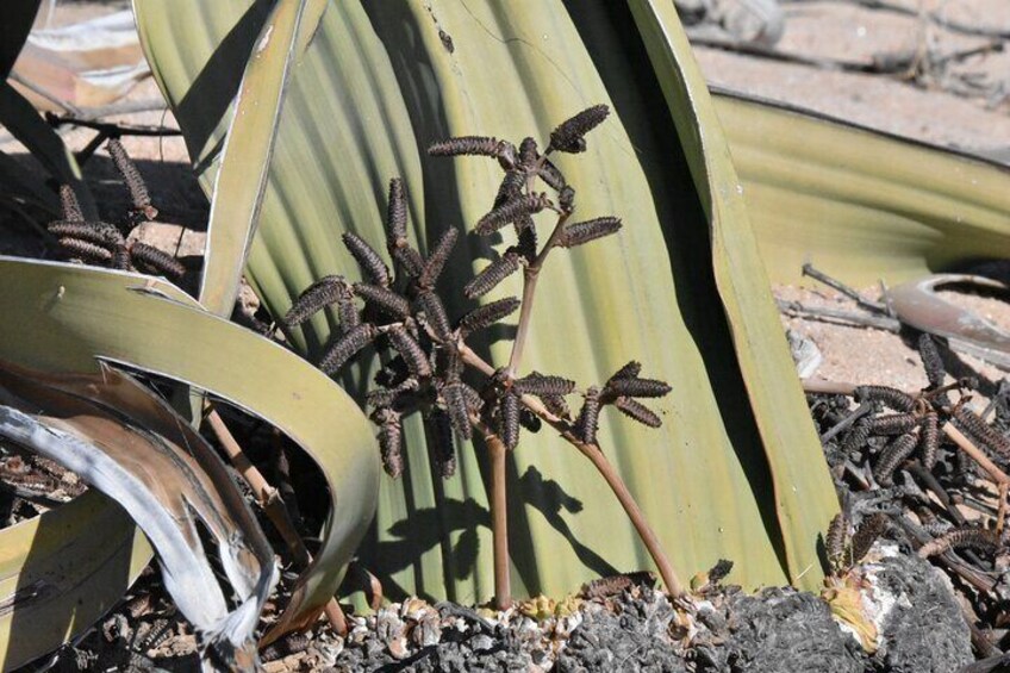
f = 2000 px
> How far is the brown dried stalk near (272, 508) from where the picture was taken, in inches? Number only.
31.4
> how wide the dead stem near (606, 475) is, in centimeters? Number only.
0.4
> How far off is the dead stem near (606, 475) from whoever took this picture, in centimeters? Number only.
74.9
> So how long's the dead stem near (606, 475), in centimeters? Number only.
12.5
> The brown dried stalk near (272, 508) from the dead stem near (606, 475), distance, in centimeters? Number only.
14.0
